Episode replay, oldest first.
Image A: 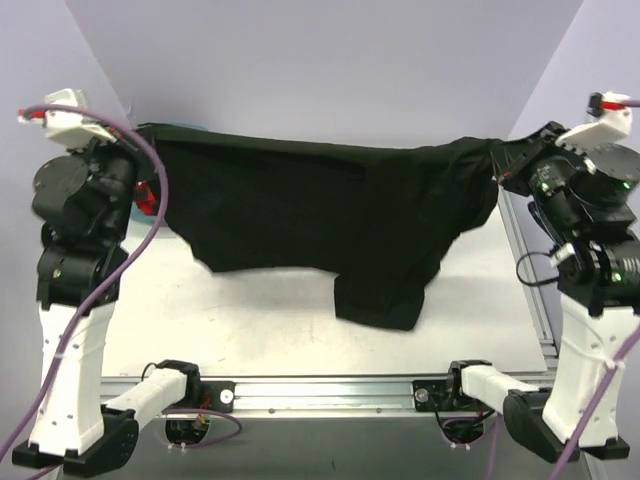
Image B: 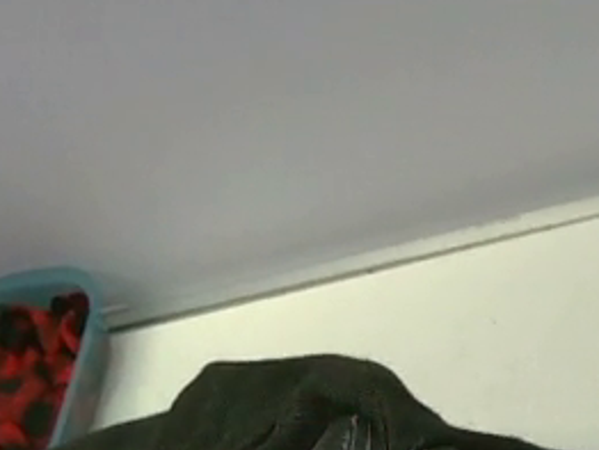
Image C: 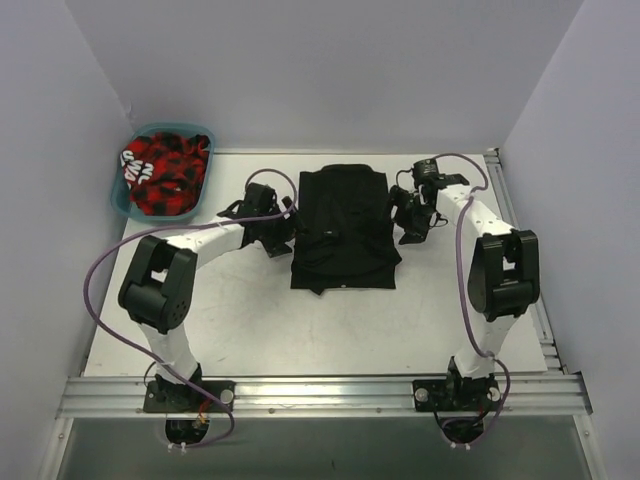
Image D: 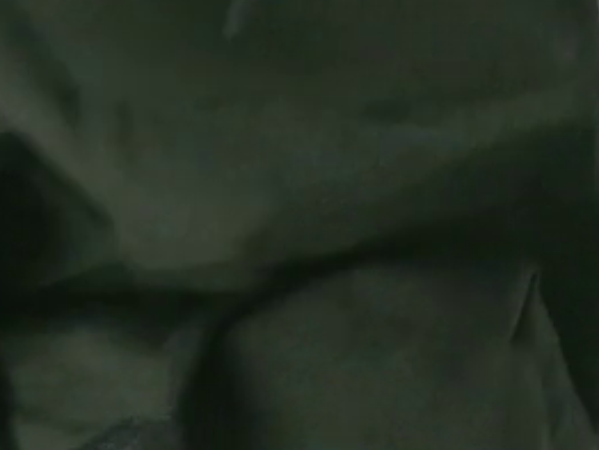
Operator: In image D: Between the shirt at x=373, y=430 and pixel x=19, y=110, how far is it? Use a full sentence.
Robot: The direct distance between pixel x=19, y=110 and the shirt at x=373, y=430 works out to 11.8cm.
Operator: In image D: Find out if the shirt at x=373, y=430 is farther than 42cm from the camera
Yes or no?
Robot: No
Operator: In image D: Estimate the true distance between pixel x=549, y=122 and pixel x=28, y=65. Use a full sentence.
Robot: The vector from pixel x=549, y=122 to pixel x=28, y=65 has a length of 12.1cm.
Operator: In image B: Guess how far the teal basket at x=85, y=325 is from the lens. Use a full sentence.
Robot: In camera coordinates, the teal basket at x=85, y=325 has a depth of 97.7cm.
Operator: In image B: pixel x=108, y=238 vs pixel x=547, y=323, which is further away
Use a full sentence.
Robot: Depth comparison of pixel x=108, y=238 and pixel x=547, y=323: the farther is pixel x=108, y=238.
